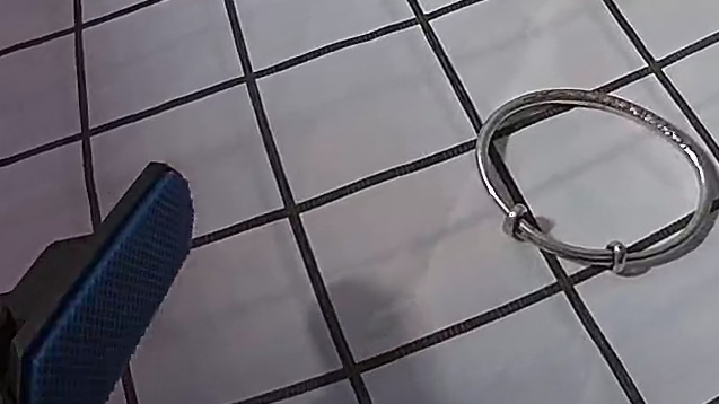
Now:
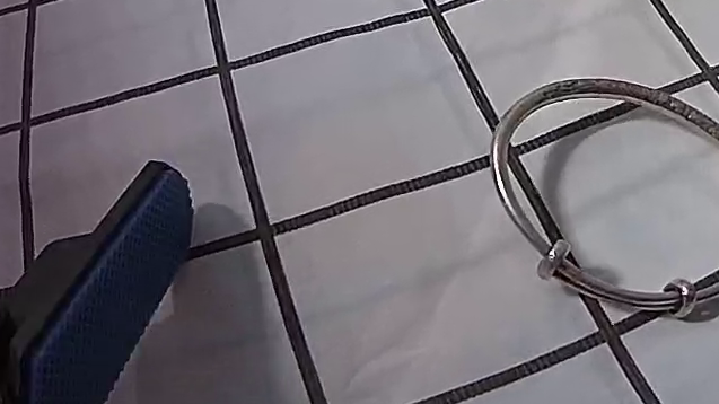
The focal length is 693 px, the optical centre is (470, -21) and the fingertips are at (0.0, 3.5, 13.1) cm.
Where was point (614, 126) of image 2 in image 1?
[572, 113]
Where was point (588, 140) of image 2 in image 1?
[550, 124]
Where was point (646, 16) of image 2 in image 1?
[601, 17]
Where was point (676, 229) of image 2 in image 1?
[622, 198]
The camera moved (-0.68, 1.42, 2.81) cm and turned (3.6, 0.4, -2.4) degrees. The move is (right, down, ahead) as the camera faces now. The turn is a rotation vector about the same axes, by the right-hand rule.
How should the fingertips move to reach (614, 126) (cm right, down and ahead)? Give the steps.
In image 1: (572, 113)
Lens distortion: small
With the camera's turn undone = (572, 113) rotated by (-3.6, -0.4, 2.4) degrees = (562, 163)
Parallax in x = 562 - 614 = -52 px
Pixels from centre = 562 - 470 = 92 px
Depth = (focal length * move right - pixels from centre * move ahead) / parallax = (693 * (-0.68) - 92 * 2.81) / (-52) = (-471.24 - 258.52) / (-52) = -729.76 / (-52) = 14.0 cm
Right of the camera ≈ 3.0 cm
Down from the camera ≈ 3.1 cm
From the fingertips = (right, down, depth) - fingertips = (3.0, 3.1, 14.0) - (0.0, 3.5, 13.1) = (3.0, -0.4, 0.9) cm
Would the fingertips close on that exact spot? maybe
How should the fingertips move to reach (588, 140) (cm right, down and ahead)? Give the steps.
In image 1: (550, 124)
Lens distortion: small
With the camera's turn undone = (550, 124) rotated by (-3.6, -0.4, 2.4) degrees = (539, 173)
Parallax in x = 539 - 588 = -49 px
Pixels from centre = 539 - 470 = 69 px
Depth = (focal length * move right - pixels from centre * move ahead) / parallax = (693 * (-0.68) - 69 * 2.81) / (-49) = (-471.24 - 193.89) / (-49) = -665.13 / (-49) = 13.6 cm
Right of the camera ≈ 2.4 cm
Down from the camera ≈ 3.3 cm
From the fingertips = (right, down, depth) - fingertips = (2.4, 3.3, 13.6) - (0.0, 3.5, 13.1) = (2.4, -0.2, 0.5) cm
Would the fingertips close on that exact spot? maybe
